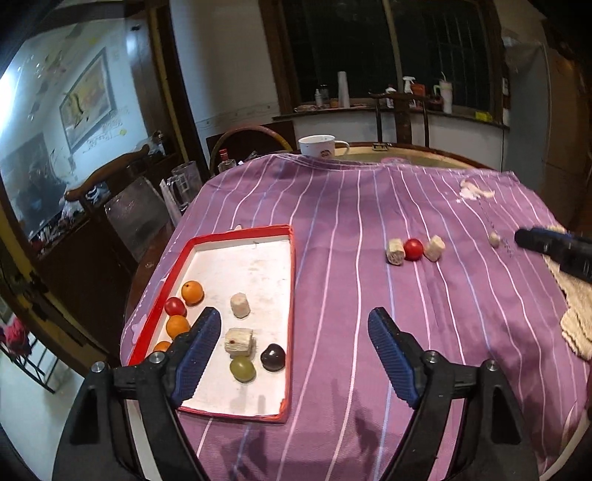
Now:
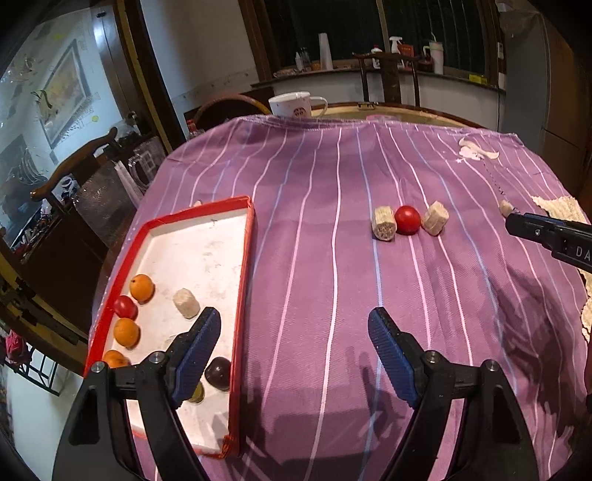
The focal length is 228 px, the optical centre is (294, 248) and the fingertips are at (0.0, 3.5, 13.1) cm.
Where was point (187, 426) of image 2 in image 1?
[239, 403]
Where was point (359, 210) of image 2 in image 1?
[376, 241]
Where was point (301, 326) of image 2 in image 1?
[335, 325]
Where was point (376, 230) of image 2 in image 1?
[389, 256]
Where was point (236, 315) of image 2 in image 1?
[289, 315]
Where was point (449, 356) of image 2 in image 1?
[448, 356]
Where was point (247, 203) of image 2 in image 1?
[289, 231]
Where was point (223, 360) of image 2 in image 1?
[277, 346]
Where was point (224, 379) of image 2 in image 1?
[279, 360]
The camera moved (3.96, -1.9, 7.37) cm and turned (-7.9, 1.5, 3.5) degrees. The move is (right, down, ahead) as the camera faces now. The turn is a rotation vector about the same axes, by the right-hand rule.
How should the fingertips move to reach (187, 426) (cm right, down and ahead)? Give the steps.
In image 1: (239, 403)
Lens distortion: too large to triangulate
Depth by eye: about 13.8 cm
Right of the camera: about -9.5 cm
Down from the camera: about 15.7 cm
Offset = (right, down, depth) - fingertips = (-9.5, 15.7, 13.8) - (0.0, 3.5, 13.1) = (-9.5, 12.2, 0.7) cm
If I closed now, would that point be between the fingertips? no
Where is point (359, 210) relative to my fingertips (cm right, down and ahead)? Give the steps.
In image 1: (376, 241)
Lens distortion: too large to triangulate
Depth by eye: about 28.1 cm
Right of the camera: about 8.3 cm
Down from the camera: about -4.8 cm
Offset = (right, down, depth) - fingertips = (8.3, -4.8, 28.1) - (0.0, 3.5, 13.1) = (8.3, -8.3, 15.0) cm
If I closed now, would that point be between the fingertips? no
